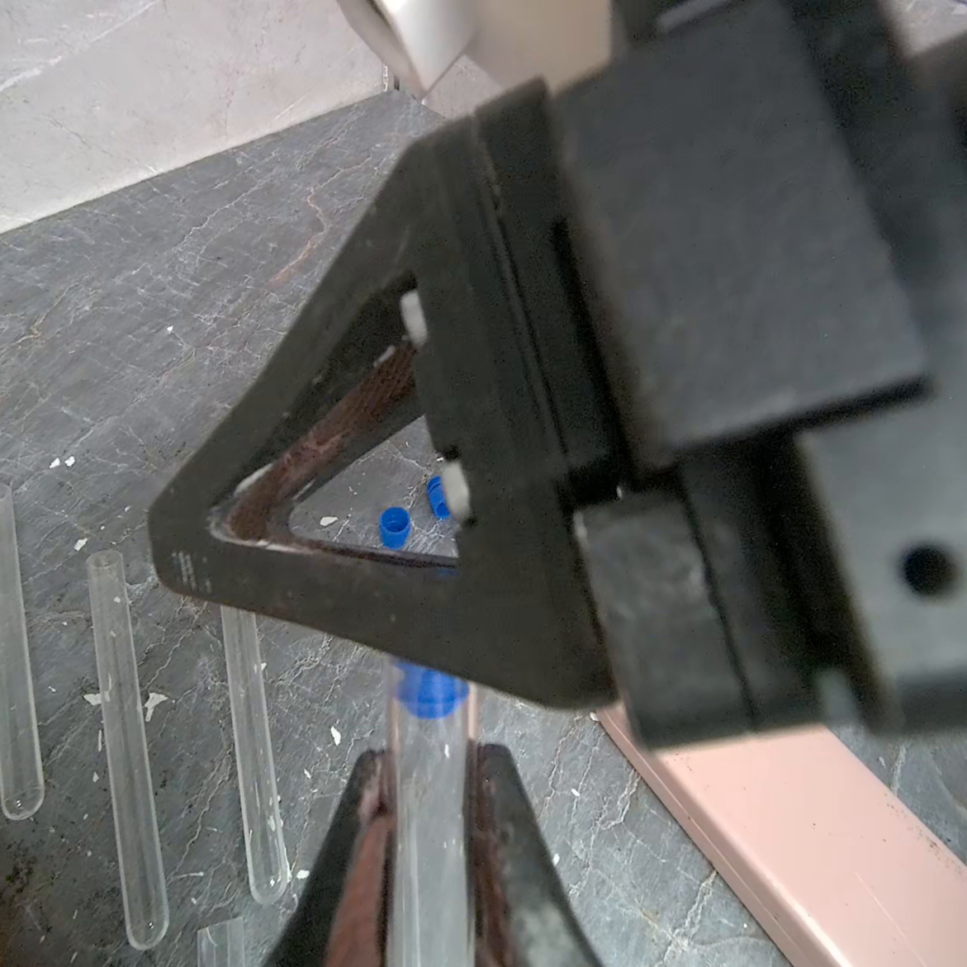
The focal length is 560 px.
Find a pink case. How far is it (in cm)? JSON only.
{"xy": [867, 903], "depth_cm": 20.2}
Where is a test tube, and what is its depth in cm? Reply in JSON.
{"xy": [146, 906], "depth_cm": 20.4}
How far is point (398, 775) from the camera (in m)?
0.083
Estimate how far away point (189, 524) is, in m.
0.101
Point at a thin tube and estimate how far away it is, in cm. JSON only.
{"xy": [250, 789], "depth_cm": 22.6}
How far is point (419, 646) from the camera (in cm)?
7.5
